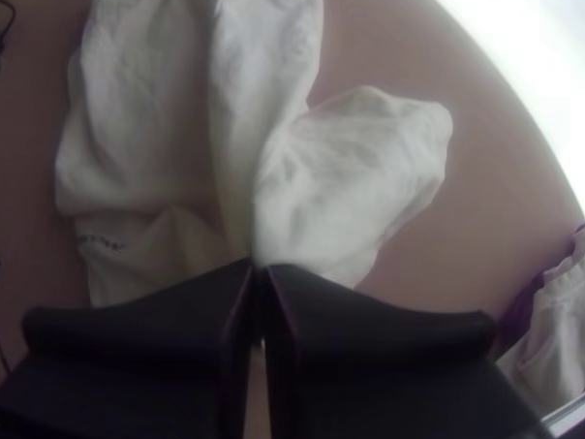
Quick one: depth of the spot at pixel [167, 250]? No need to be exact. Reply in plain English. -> The scene depth at the spot at pixel [167, 250] is 11 inches.
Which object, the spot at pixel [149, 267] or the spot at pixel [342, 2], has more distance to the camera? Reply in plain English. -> Of the spot at pixel [149, 267] and the spot at pixel [342, 2], the one with the larger depth is the spot at pixel [342, 2].
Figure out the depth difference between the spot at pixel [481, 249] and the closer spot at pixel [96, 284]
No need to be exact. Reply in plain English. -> Taking the spot at pixel [96, 284] as the reference, the spot at pixel [481, 249] is farther away by 2 inches.
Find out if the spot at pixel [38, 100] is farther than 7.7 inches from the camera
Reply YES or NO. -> YES
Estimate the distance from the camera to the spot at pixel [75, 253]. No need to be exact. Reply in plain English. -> The range from the camera to the spot at pixel [75, 253] is 11 inches.
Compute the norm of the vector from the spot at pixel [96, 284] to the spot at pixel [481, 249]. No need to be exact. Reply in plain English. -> The 3D distance between the spot at pixel [96, 284] and the spot at pixel [481, 249] comes to 16 inches.
